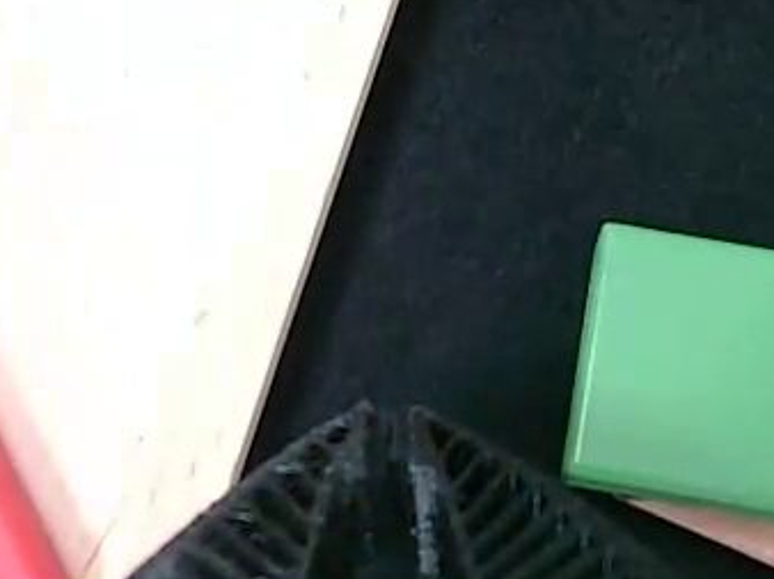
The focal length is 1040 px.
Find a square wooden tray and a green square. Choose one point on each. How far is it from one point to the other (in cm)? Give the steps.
Square wooden tray: pixel (88, 1), depth ≈ 13.8 cm
Green square: pixel (713, 383), depth ≈ 13.1 cm
Offset across the image ≈ 9.6 cm
Depth offset = 13.8 - 13.1 = 0.7 cm
Straight-line distance = √(offset across the image² + depth offset²) = √(9.6² + 0.7²) = 9.6 cm
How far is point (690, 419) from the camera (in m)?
0.130
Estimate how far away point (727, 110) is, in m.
0.150
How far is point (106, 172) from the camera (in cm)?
13.7
